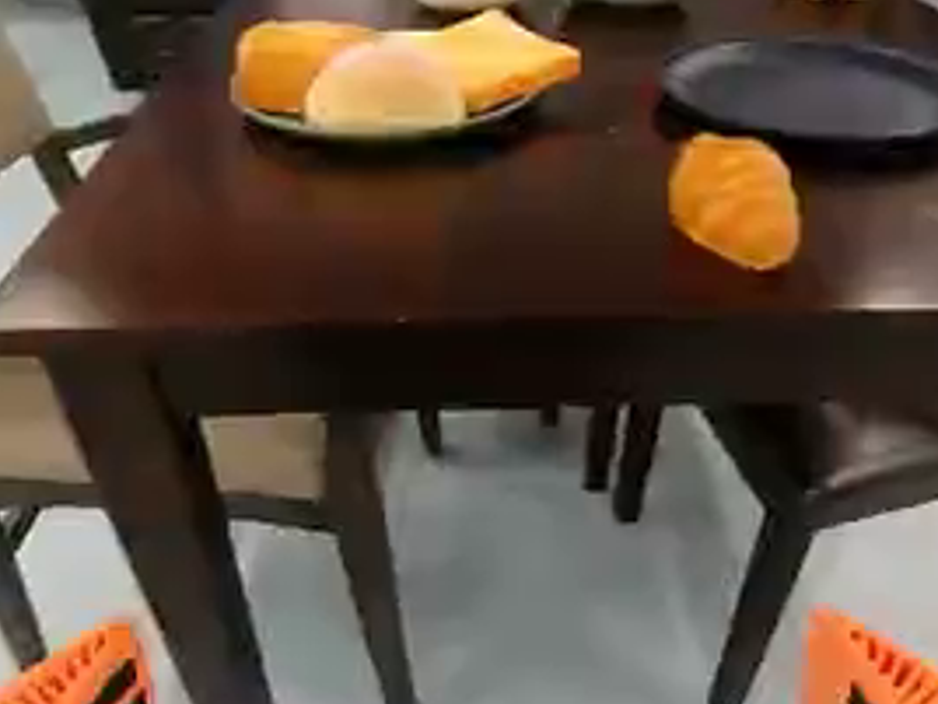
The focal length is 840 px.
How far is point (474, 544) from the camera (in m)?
1.283
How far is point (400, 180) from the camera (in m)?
0.559
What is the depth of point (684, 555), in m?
1.269
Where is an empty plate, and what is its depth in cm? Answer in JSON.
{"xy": [831, 96], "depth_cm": 69.7}
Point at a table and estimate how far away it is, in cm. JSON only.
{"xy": [288, 267], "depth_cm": 47.1}
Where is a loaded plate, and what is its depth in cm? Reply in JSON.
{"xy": [369, 138], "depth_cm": 59.7}
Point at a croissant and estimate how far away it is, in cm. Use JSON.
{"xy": [736, 201], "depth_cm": 47.0}
